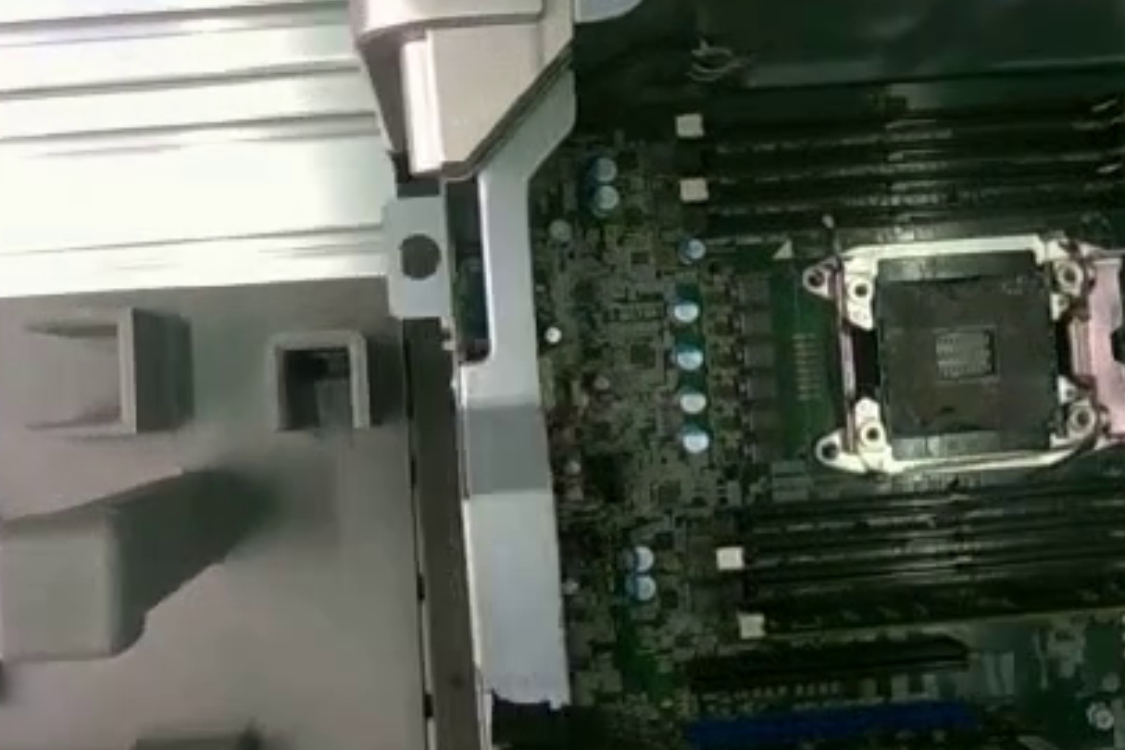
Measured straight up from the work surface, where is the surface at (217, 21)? 0.0 centimetres.
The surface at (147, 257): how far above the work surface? 0.0 centimetres.
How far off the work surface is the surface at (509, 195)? 15.5 centimetres.
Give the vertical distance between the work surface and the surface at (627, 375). 1.9 centimetres.
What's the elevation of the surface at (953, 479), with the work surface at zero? 2.1 centimetres.
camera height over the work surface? 37.6 centimetres.
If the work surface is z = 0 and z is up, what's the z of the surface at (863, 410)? 2.1 centimetres.
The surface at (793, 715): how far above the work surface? 2.1 centimetres.
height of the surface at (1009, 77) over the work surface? 2.2 centimetres.
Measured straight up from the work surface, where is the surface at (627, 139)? 1.9 centimetres.
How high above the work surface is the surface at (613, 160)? 1.8 centimetres.
